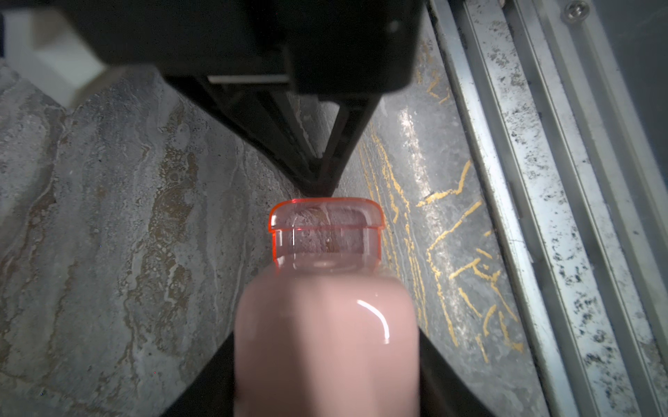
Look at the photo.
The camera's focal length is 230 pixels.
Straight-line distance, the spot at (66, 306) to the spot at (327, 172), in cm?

18.5cm

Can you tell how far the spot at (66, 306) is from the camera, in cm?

14.8cm

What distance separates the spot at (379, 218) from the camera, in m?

0.137m

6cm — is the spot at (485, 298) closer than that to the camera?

No

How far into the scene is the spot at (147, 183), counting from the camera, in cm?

15.1cm

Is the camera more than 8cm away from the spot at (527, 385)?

Yes

